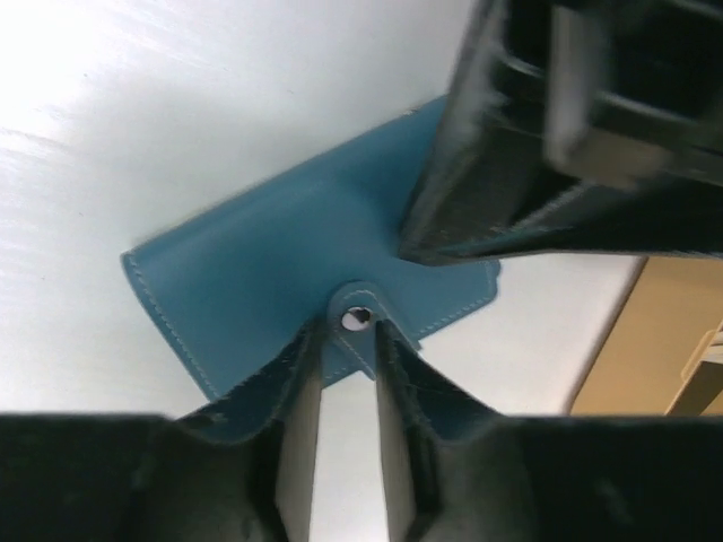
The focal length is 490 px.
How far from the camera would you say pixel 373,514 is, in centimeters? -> About 23.5 centimeters.
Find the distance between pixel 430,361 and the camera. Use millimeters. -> About 107 millimeters.
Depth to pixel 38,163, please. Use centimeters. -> About 11.7 centimeters.
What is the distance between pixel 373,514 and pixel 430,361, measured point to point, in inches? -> About 6.4 inches.
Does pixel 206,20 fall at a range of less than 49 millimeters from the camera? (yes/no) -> No.
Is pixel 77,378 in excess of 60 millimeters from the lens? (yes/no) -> Yes.
